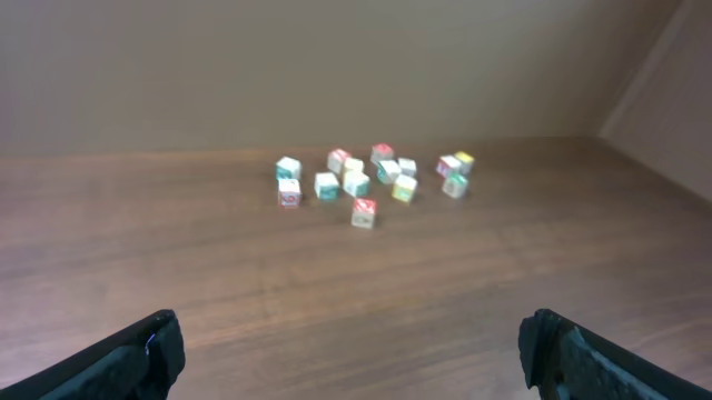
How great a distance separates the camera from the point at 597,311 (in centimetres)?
47.4

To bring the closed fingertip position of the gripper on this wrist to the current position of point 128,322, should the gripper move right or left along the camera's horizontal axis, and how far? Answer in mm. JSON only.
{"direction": "left", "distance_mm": 232}

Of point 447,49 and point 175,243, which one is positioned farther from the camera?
point 447,49

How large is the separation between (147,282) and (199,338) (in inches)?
3.92

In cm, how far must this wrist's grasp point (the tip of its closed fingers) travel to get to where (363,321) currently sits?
32.9

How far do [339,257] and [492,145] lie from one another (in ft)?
1.72

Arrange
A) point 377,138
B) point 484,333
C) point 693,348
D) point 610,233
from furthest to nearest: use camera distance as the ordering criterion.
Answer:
point 377,138, point 610,233, point 693,348, point 484,333

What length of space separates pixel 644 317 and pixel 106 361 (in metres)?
0.61

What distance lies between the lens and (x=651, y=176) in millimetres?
832

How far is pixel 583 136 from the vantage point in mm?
963

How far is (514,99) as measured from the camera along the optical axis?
0.81m

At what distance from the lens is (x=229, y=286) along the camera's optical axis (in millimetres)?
416

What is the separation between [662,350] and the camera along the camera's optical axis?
0.44 meters

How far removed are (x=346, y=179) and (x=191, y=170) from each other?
0.25 m

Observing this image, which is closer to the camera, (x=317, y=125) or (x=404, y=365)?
(x=404, y=365)

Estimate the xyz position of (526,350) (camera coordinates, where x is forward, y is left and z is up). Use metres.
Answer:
(0.098, -0.046, -0.041)

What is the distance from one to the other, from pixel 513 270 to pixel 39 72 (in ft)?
2.33

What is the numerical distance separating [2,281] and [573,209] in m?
0.83

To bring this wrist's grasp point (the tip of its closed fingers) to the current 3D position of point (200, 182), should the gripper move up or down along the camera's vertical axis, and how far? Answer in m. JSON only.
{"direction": "up", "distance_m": 0.062}

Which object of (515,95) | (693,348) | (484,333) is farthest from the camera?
(515,95)

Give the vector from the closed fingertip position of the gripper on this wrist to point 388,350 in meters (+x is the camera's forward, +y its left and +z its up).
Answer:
(0.289, -0.034, -0.126)

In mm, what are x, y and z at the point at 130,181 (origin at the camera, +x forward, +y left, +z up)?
(535, 339, 29)

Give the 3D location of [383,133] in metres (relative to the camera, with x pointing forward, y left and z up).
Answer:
(0.750, -0.053, 0.139)

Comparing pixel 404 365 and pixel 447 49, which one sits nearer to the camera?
pixel 404 365

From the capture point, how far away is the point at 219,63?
21.99 inches

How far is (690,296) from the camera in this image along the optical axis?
20.70 inches

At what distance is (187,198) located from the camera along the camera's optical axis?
0.53 meters
